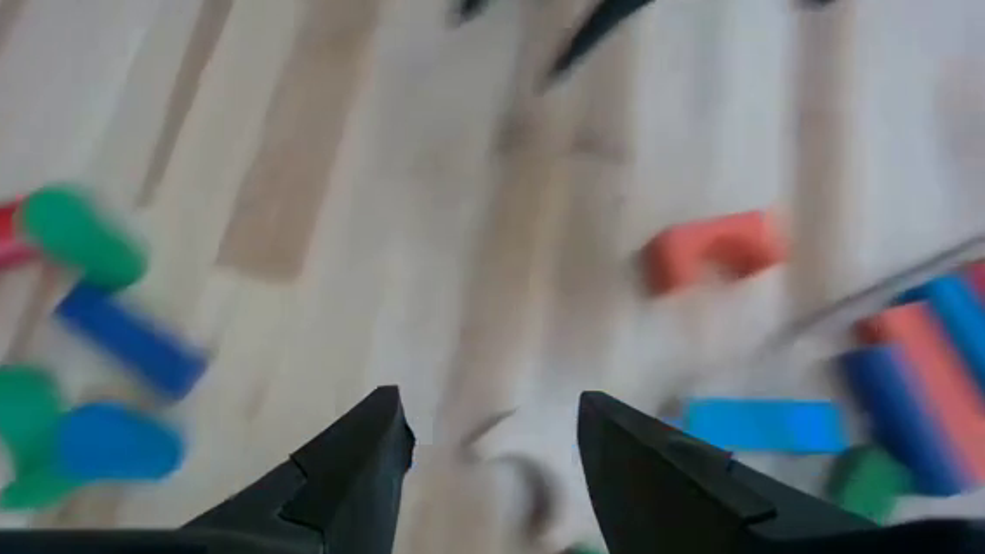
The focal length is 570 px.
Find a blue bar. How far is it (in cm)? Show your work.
Location: (167, 363)
Edges: (70, 291), (195, 382)
Span in the image = √((195 - 70)² + (382 - 291)²) = 155 px
Physical span ≈ 7.8 cm
Distance from the camera = focal length · physical span / span in the image = 570 · 7.8 / 155 = 28.7 cm
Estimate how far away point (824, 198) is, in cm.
33.3
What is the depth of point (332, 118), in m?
0.330
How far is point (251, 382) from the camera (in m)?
0.285
